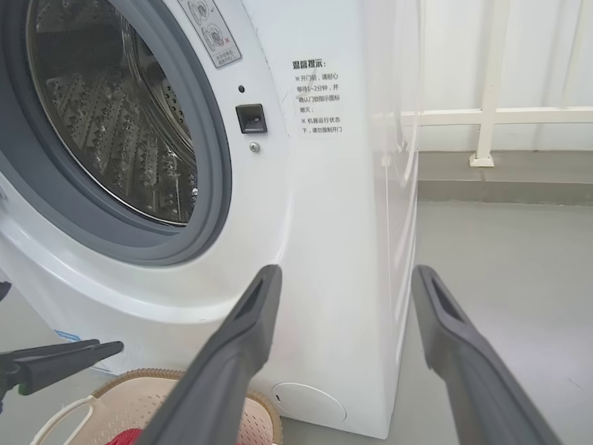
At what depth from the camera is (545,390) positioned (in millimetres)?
465

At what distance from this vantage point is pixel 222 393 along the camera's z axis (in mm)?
64

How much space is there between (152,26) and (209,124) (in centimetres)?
7.6

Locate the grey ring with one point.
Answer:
(215, 175)

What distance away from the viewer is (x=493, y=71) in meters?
0.930

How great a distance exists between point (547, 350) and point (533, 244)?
35.5 centimetres

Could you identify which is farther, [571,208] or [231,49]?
[571,208]

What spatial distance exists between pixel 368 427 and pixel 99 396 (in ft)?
1.245

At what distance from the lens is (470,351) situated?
0.067 metres

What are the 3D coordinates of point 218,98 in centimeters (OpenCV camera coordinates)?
(-6.0, -9.7, 27.5)

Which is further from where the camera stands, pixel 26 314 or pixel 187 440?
pixel 26 314

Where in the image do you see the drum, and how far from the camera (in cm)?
(109, 115), 66.0 cm

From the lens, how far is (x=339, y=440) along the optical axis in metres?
0.469

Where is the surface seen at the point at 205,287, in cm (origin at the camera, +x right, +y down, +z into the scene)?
(-11.1, 8.1, 41.1)

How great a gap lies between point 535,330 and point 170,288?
651 mm

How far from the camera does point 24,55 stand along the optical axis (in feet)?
1.409

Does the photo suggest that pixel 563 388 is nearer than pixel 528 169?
Yes

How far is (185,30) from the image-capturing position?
25.6 centimetres

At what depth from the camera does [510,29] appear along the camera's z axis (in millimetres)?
921
